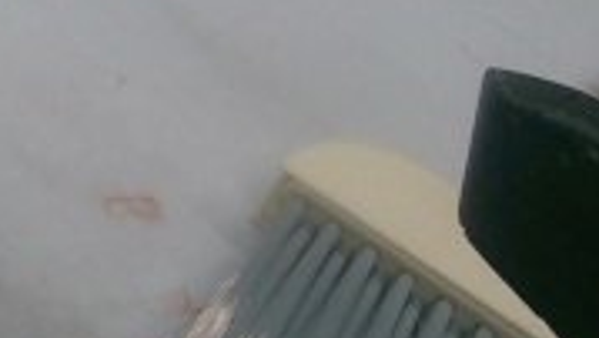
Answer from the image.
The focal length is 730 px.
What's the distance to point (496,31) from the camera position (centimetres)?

About 31.5 centimetres

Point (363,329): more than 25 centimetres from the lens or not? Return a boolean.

False

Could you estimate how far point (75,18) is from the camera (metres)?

About 0.213 metres

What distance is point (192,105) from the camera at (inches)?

About 8.3 inches

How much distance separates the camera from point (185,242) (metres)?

About 0.178 metres

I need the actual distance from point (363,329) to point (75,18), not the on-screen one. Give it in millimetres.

About 121 millimetres

